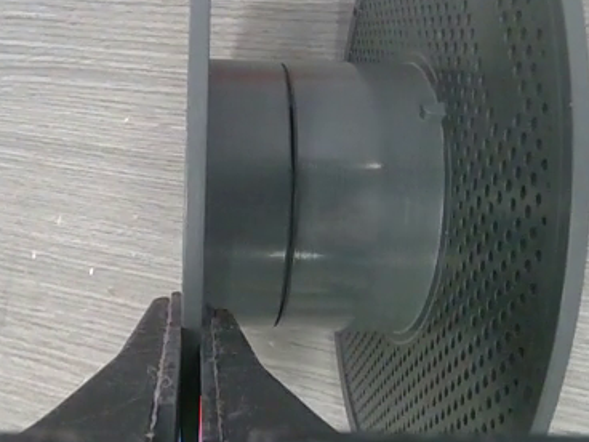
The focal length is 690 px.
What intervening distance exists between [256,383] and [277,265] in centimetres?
9.2

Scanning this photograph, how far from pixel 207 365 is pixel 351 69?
0.125 metres

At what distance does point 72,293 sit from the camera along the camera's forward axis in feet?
1.123

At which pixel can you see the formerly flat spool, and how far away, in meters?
(468,146), 0.176 meters

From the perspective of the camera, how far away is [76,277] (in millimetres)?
343

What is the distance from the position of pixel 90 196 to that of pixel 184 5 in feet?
0.346

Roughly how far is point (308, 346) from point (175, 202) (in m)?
0.094

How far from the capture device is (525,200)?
0.492 ft

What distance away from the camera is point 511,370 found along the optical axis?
0.151 meters

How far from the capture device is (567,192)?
5.32 inches

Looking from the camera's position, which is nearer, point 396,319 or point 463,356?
point 463,356

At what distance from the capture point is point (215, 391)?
0.096m

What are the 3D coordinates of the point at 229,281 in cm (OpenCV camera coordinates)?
(-1.8, 1.7, 19.0)

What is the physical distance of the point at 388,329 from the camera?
0.685 feet

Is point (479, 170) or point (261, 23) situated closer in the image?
point (479, 170)

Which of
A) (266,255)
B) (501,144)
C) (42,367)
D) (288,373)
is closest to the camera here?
(501,144)

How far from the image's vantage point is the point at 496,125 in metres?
0.162

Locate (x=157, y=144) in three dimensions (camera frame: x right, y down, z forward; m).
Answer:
(-0.068, -0.038, 0.338)
